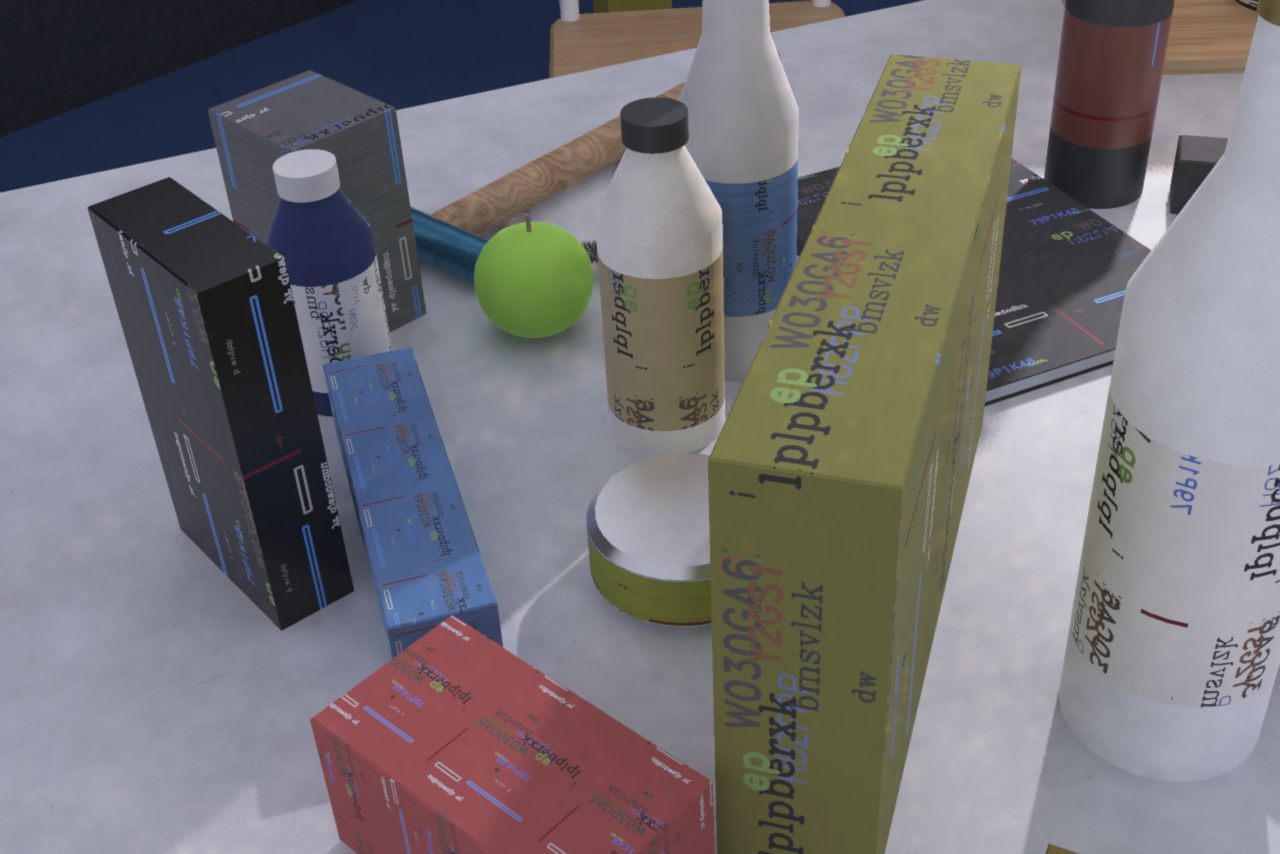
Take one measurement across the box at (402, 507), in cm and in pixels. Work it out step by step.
Real size ~ 4.5 cm
Edge pixels: (357, 519), (460, 494)
Apparent size = sqrt((460 - 357)**2 + (519 - 494)**2) = 106 px
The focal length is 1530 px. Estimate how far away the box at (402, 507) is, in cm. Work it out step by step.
Distance from the camera = focal length * real size / apparent size = 1530 * 4.5 / 106 = 65.0 cm
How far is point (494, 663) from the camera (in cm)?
54.9
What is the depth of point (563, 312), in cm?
81.4
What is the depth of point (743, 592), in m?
0.47
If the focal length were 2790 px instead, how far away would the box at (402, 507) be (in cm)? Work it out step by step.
Distance from the camera = focal length * real size / apparent size = 2790 * 4.5 / 106 = 118.4 cm
